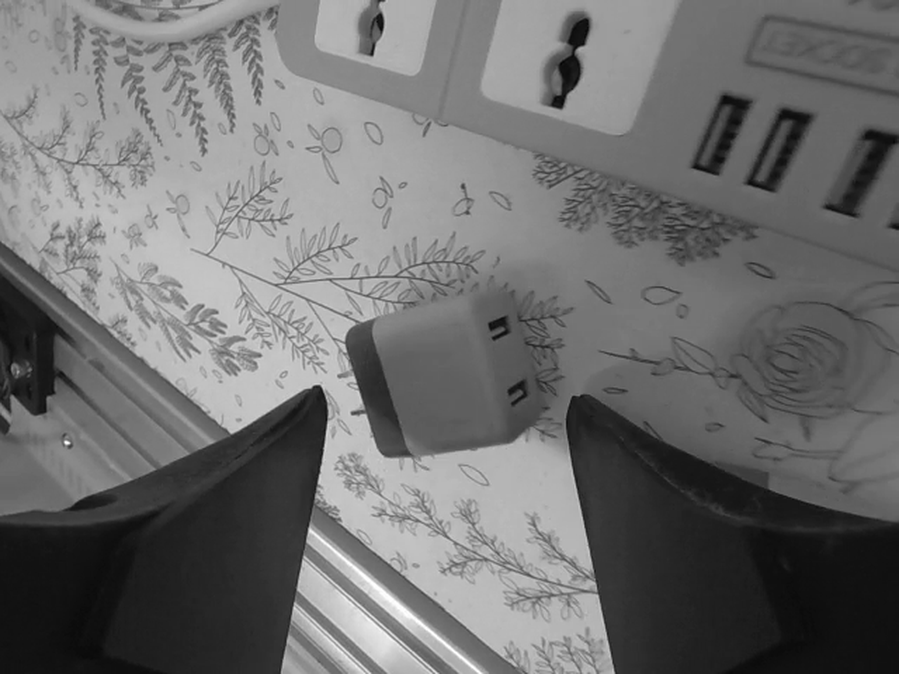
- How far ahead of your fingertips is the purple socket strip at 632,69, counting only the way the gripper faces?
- 1.9 cm.
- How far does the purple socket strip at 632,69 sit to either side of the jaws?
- 3.4 cm right.
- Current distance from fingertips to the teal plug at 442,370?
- 1.3 cm.
